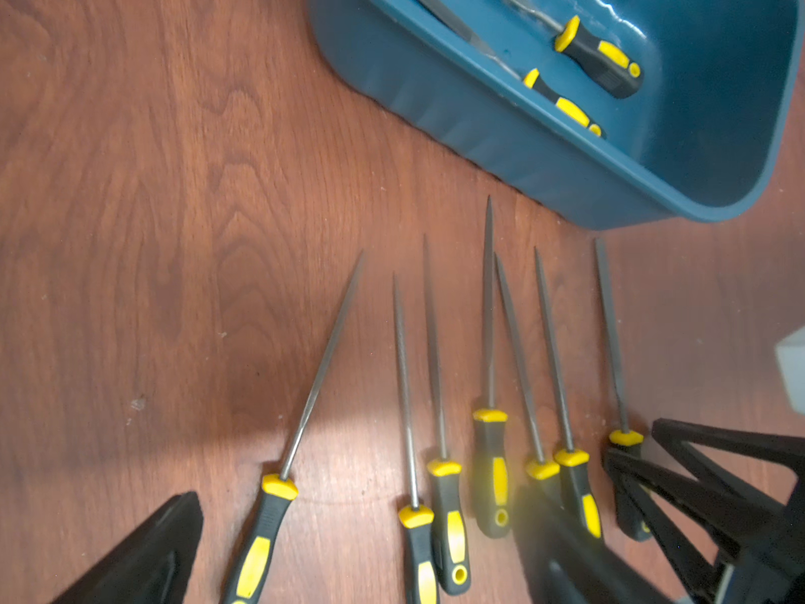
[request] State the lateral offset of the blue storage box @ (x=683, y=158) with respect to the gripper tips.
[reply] 7.6 in to the right
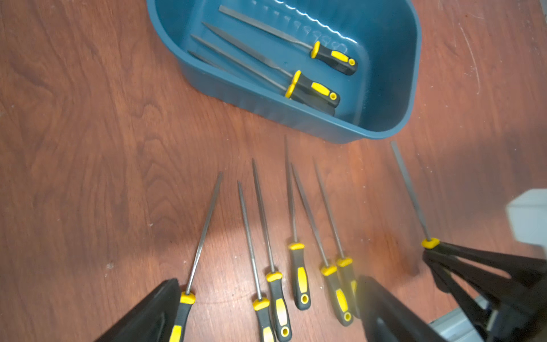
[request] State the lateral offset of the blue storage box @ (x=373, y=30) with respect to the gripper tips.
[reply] 5.0 in to the right
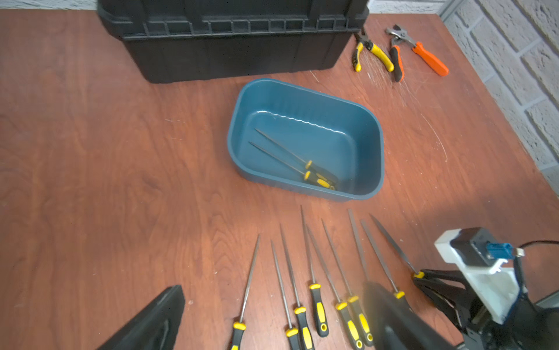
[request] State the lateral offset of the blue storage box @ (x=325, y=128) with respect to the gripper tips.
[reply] 3.8 in to the right
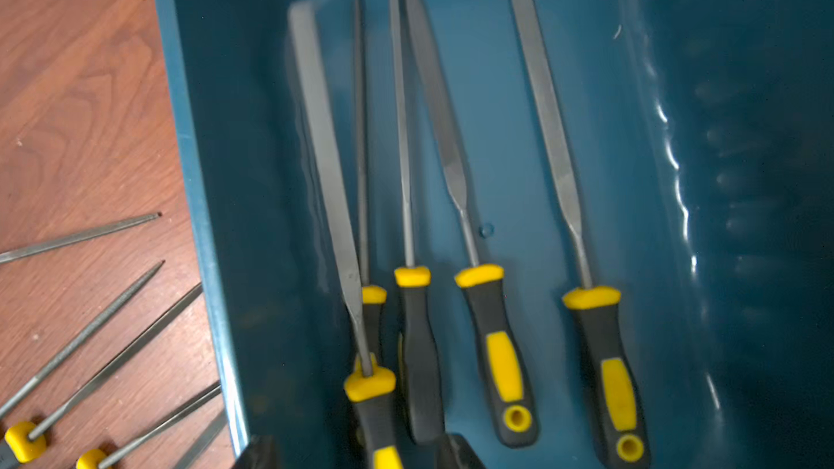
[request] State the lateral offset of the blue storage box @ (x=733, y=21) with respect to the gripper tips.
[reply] 4.2 in to the right
